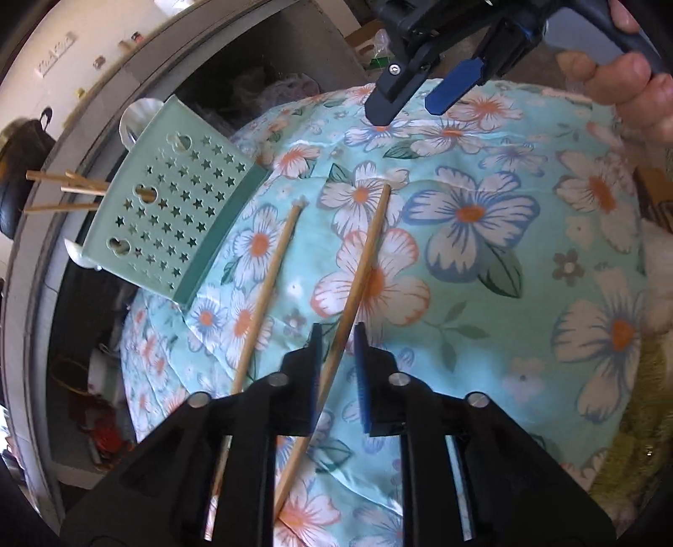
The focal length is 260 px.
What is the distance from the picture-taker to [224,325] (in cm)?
18.8

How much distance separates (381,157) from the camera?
0.599 feet

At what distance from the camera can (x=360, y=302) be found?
136 mm

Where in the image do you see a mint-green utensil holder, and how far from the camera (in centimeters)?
(177,202), 22.5 centimeters

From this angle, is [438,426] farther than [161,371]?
No

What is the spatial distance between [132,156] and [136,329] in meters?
0.274

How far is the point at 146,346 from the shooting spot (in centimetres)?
26.2

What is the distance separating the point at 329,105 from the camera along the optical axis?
0.286 m

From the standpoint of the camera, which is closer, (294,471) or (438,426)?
(438,426)

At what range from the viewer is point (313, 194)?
19.9 cm

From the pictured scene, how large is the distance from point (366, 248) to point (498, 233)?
0.240 ft

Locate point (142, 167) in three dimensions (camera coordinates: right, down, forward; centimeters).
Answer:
(-19.3, -9.9, 18.6)

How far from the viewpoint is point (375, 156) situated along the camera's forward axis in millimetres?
186

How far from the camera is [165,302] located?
0.920ft

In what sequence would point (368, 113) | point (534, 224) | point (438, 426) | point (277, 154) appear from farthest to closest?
point (277, 154) > point (368, 113) > point (534, 224) > point (438, 426)

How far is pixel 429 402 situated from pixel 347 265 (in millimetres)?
97

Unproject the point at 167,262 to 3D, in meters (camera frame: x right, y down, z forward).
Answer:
(-0.187, -0.006, 0.240)

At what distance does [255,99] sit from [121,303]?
0.615 metres
